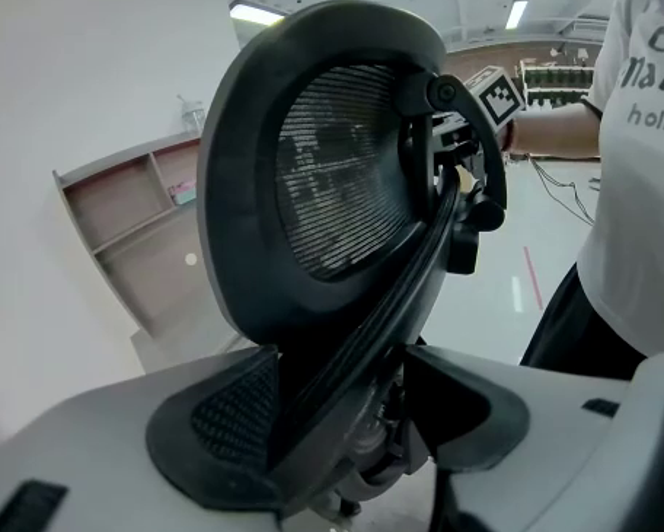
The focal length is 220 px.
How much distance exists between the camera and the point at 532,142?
23.4cm

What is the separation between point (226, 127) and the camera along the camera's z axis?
0.271ft

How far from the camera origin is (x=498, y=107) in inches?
8.09

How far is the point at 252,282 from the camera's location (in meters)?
0.108

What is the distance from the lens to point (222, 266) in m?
0.101

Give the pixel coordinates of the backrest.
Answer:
(329, 180)

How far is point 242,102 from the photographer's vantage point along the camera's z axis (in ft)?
0.269

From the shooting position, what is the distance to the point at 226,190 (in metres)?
0.092

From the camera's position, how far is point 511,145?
25.5 cm

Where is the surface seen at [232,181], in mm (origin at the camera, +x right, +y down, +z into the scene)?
(-47, -38, 92)
